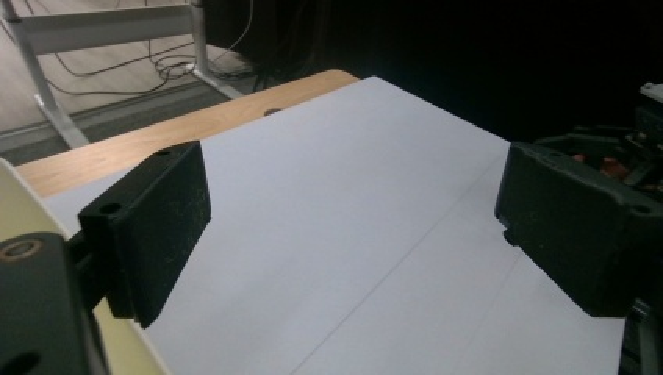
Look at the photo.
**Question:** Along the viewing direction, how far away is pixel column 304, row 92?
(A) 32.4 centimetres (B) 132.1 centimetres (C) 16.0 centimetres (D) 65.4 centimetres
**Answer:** (D) 65.4 centimetres

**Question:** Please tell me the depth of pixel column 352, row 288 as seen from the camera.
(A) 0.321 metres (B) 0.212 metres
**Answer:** (A) 0.321 metres

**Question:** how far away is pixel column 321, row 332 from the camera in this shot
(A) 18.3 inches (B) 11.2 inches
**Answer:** (B) 11.2 inches

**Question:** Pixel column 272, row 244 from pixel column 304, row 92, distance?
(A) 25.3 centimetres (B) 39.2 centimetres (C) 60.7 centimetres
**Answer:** (B) 39.2 centimetres

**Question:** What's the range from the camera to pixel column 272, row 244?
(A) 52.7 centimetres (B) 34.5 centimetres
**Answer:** (B) 34.5 centimetres

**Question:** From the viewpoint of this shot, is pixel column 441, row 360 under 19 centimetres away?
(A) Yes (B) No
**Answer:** (B) No

